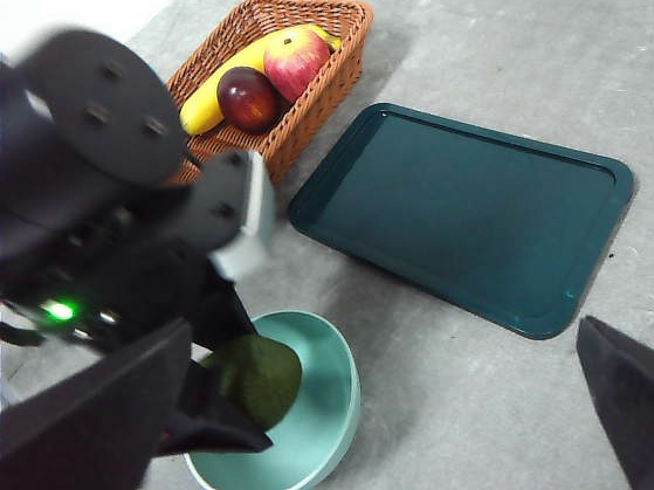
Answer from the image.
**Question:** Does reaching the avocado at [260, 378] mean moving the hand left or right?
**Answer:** left

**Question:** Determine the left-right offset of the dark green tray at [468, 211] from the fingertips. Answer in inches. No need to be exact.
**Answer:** right 3 in

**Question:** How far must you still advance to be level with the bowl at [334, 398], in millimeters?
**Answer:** approximately 187 mm

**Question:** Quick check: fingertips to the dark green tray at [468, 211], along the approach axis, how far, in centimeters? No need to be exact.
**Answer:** approximately 30 cm

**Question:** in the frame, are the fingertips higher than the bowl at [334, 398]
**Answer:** yes

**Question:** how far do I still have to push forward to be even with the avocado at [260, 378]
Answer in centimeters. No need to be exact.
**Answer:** approximately 11 cm

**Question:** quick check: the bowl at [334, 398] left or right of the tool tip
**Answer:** left

